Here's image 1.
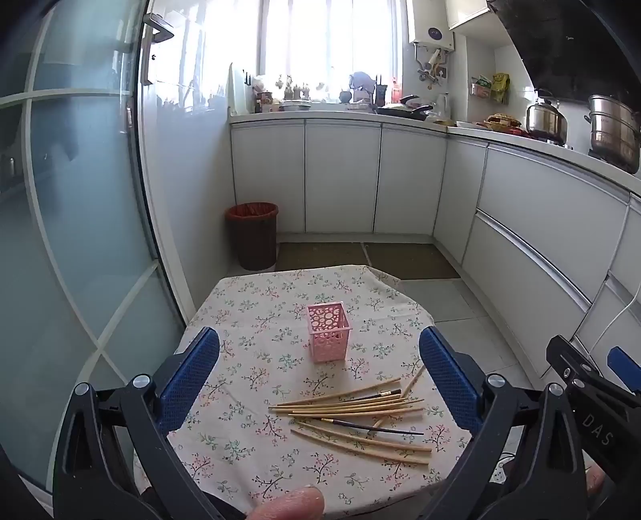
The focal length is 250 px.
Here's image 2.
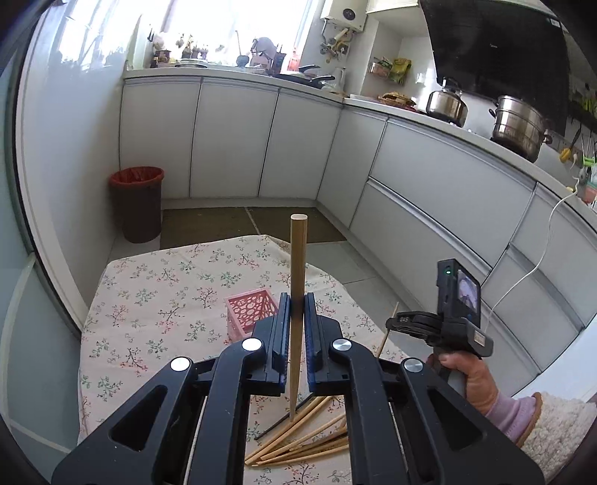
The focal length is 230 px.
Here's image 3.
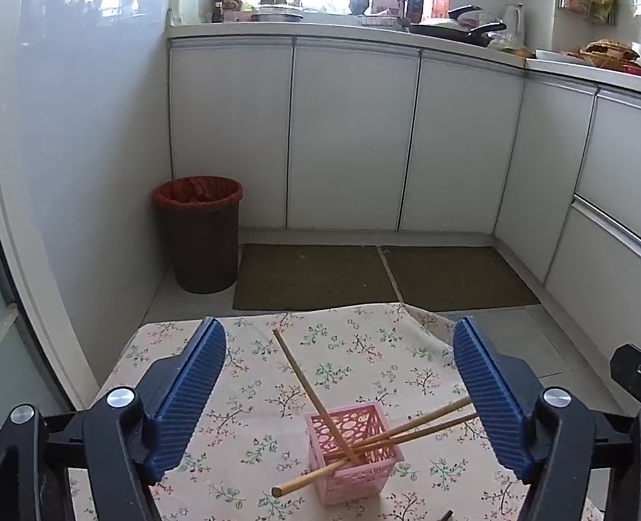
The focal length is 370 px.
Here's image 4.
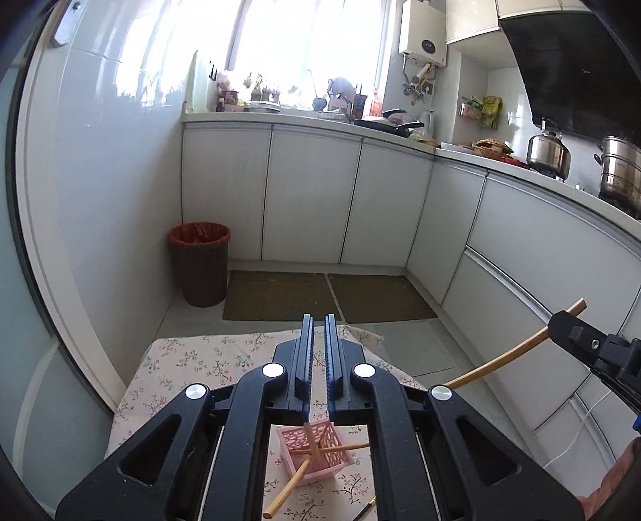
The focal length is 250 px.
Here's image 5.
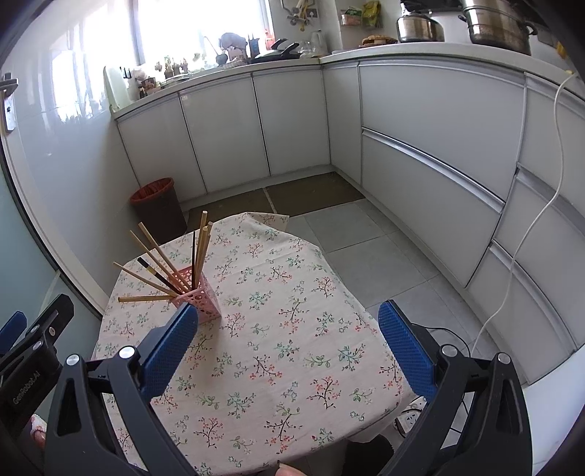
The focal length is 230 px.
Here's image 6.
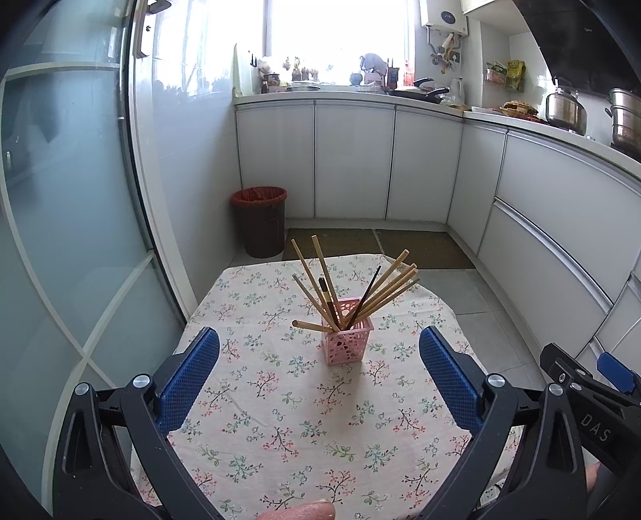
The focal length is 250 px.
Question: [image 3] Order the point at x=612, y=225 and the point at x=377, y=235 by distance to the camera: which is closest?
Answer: The point at x=612, y=225.

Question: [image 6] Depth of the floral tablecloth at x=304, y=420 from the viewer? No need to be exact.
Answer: Around 0.3 meters.

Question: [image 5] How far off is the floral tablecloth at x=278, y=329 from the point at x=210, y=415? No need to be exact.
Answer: Around 0.2 meters.

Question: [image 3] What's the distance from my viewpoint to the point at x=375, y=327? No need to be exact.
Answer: Around 0.6 meters.

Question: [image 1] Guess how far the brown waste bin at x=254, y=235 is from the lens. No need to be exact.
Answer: Around 1.1 meters.

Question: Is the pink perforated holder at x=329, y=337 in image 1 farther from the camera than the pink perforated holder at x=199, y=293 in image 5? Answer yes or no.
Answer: Yes.

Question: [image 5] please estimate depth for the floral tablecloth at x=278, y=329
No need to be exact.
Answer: Around 0.4 meters.

